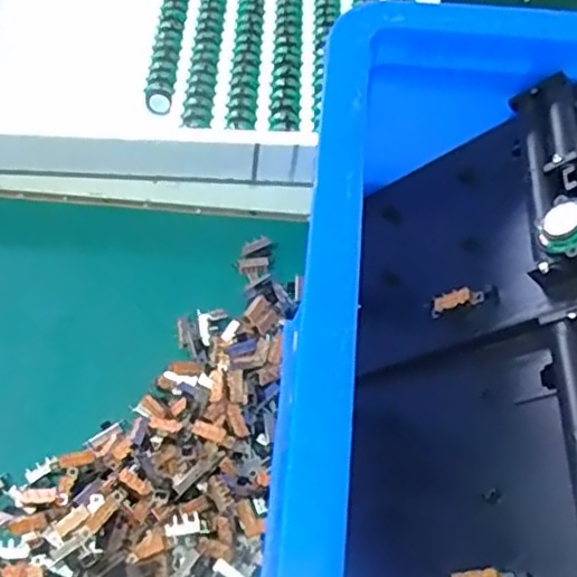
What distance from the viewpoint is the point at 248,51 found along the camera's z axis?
0.438 metres

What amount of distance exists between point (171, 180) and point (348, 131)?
0.551 ft

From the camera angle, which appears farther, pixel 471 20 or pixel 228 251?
pixel 228 251

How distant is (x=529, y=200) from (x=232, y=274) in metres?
0.154

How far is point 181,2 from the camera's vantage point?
0.462m

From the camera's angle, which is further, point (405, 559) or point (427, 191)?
point (427, 191)

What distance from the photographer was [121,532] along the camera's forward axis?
28.2 centimetres

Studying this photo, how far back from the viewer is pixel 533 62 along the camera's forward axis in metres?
0.313

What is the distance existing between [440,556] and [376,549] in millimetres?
26

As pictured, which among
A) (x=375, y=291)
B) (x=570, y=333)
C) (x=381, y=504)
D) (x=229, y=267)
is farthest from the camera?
(x=229, y=267)

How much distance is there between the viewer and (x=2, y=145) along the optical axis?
39.0cm

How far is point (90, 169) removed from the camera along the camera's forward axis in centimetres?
39.6

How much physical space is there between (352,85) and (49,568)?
0.231 m

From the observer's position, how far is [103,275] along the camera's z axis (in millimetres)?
372

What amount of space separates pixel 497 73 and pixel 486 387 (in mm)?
142

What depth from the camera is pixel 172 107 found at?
409 mm

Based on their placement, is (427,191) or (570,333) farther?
(427,191)

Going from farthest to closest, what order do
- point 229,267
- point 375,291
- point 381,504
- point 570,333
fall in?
point 229,267, point 375,291, point 381,504, point 570,333

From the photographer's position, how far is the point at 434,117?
339 millimetres

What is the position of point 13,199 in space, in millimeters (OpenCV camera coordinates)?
(-163, -53, 398)

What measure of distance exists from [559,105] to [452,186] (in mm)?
57

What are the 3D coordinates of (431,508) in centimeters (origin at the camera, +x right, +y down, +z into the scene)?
(5.5, 8.5, 26.8)

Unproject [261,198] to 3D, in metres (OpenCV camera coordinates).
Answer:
(-0.017, -0.053, 0.406)
